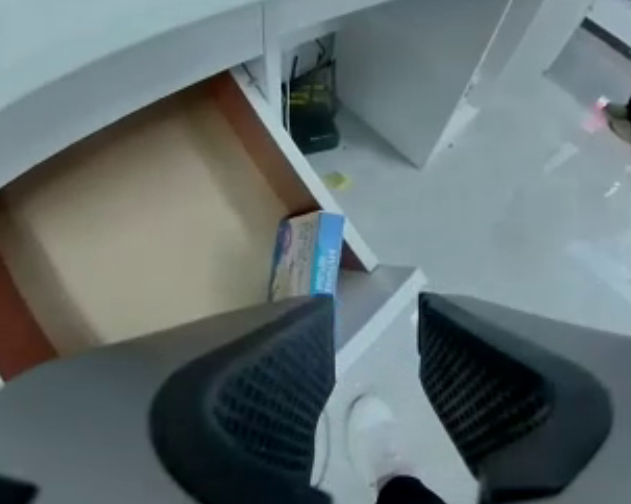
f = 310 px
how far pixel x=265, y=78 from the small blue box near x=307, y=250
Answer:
14.4 centimetres
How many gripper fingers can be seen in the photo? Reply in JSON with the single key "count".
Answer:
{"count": 2}
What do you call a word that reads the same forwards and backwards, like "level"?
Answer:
A palindrome
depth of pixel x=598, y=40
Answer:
150.9 centimetres
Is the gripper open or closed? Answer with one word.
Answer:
Open
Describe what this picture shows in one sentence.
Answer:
A two-fingered gripper is held above a pulled-out drawer with a pale base, with a blue and white box at the drawer's front corner and a shiny pale floor beyond.
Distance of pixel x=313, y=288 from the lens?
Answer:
24.8 centimetres
